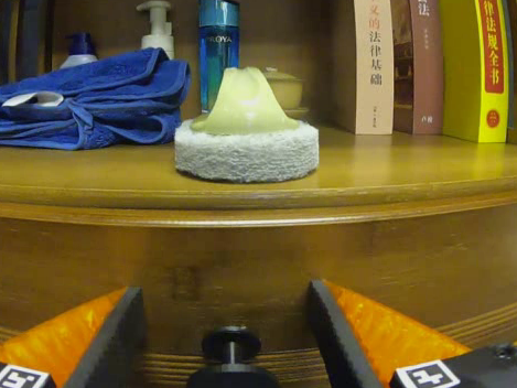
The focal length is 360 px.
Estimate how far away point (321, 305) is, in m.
0.12
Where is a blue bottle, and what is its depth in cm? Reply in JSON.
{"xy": [216, 7], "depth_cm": 42.3}
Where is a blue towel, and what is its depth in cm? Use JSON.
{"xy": [122, 89], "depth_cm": 28.0}
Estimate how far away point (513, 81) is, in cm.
26.1
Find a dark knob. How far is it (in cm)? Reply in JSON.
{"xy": [230, 385], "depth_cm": 10.7}
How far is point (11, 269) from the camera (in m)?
0.14
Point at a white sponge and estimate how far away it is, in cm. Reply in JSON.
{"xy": [250, 155], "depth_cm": 17.0}
